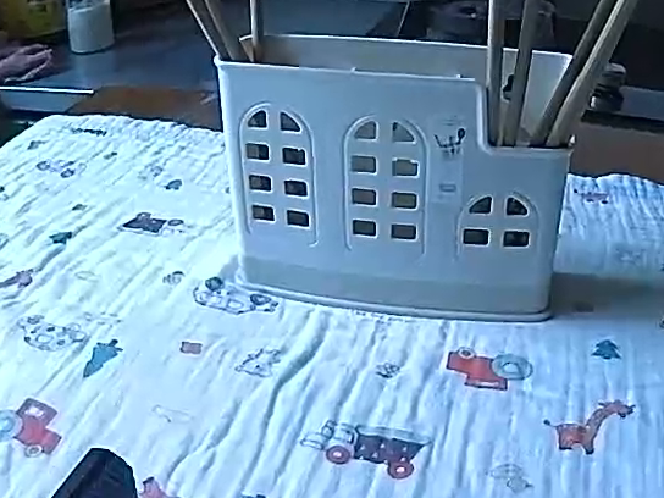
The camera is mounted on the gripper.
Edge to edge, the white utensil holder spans 18.4 cm.
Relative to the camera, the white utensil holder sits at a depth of 40.4 cm.
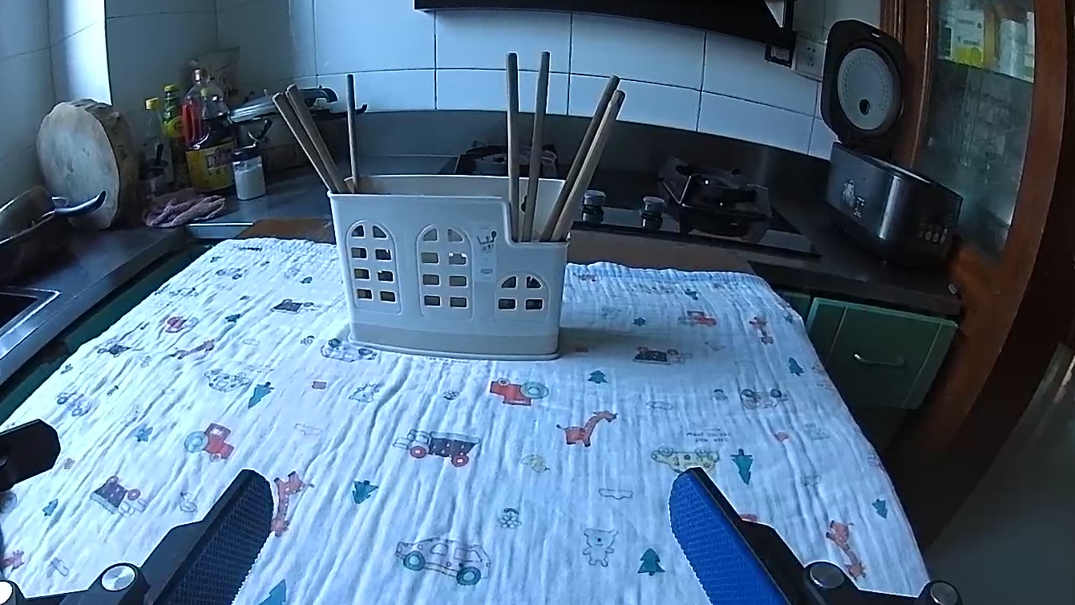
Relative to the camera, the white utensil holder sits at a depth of 38.9 cm.
